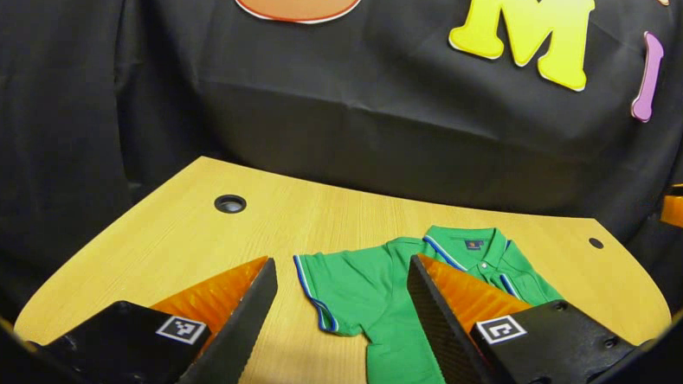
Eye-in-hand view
the spot at column 455, row 41 vs the spot at column 283, row 342, which is further away
Answer in a sentence.
The spot at column 455, row 41 is farther.

the spot at column 134, row 246 vs the spot at column 289, row 74, which is further away
Answer in a sentence.
The spot at column 289, row 74 is farther.

the spot at column 254, row 124 vs the spot at column 480, row 88, which is further away
Answer in a sentence.
The spot at column 254, row 124 is farther.

Work out how far the spot at column 578, row 119 is from the camera's viewpoint. Use cm. Answer in a sentence.
The camera is 40.4 cm from the spot at column 578, row 119.

